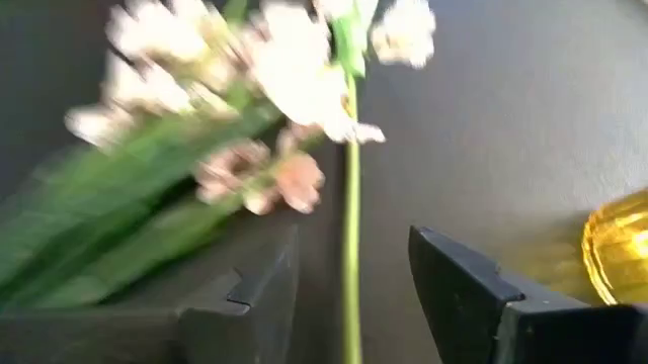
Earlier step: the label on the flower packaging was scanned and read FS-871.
Would you say the spot at (471, 102) lies more than 2.8 inches from where the camera is? Yes or no?
Answer: yes
camera to the spot at (91, 99) distance pls
Give it in inches.
Answer: 5.6
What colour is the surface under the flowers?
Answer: The surface is dark grey.
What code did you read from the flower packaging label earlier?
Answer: The code on the flower packaging label was FS-871.
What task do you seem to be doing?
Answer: I seem to be reaching to pick up a flower by its stem.
For this image, determine the depth of the thin green stem @ (351, 233). Give it in inches.
Answer: 5.0
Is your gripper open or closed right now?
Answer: It is open.
